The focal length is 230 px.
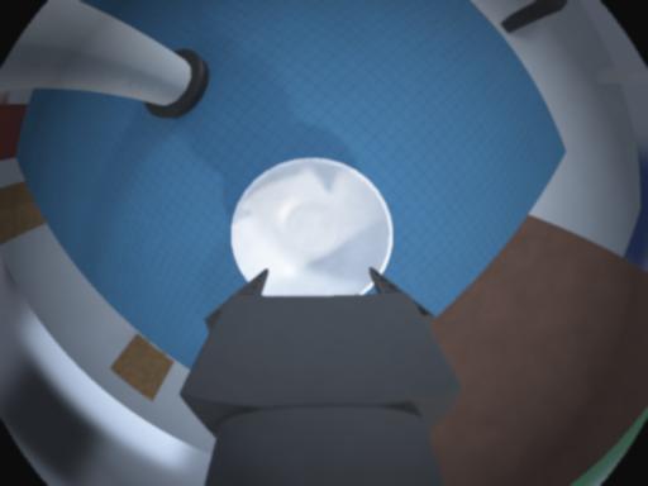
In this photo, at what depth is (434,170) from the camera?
24.1cm

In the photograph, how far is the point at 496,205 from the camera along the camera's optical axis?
0.258m

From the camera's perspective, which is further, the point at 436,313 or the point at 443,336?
the point at 443,336

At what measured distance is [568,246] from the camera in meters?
0.340

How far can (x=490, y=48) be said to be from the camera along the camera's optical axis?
0.579 ft

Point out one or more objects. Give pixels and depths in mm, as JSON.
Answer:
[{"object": "bowl", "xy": [311, 229], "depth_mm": 258}]

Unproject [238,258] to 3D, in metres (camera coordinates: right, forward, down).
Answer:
(-0.082, 0.210, 0.015)

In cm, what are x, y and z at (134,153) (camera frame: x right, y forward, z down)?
(-25.3, 21.5, -11.9)

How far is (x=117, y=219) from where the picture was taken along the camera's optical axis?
243 mm

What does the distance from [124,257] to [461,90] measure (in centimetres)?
53.6

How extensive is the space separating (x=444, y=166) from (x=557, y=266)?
472 mm

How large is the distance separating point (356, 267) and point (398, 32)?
29.3cm

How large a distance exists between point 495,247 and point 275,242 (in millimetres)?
318

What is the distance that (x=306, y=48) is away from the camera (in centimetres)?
18.9

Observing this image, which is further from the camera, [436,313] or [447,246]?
[436,313]

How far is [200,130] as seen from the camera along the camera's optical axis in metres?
0.215

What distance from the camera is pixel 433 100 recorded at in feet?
0.695

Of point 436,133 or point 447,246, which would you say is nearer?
point 436,133
